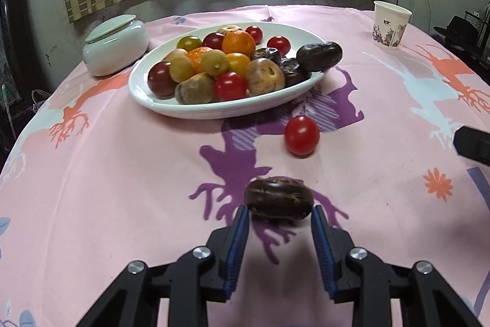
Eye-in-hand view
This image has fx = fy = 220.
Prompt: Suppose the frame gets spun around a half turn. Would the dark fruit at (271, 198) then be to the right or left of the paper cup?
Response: right

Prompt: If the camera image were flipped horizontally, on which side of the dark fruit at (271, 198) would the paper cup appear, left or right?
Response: left

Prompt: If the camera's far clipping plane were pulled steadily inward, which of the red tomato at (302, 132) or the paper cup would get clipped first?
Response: the paper cup

